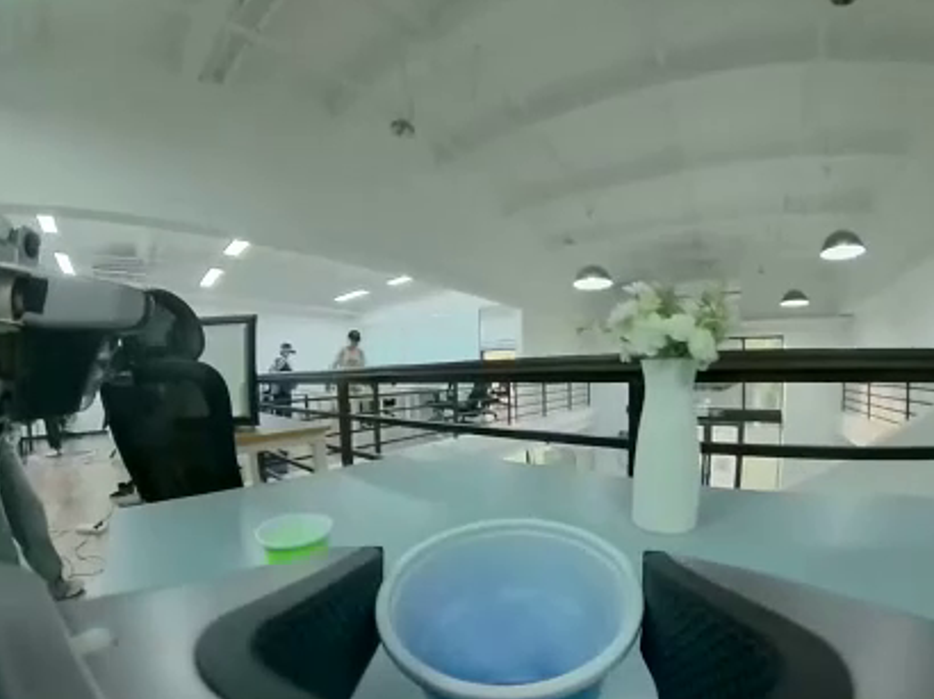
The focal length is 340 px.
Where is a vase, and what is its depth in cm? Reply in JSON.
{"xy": [670, 456], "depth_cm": 43.3}
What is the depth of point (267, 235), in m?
2.46
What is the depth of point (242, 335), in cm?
117.0
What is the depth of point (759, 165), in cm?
325.0
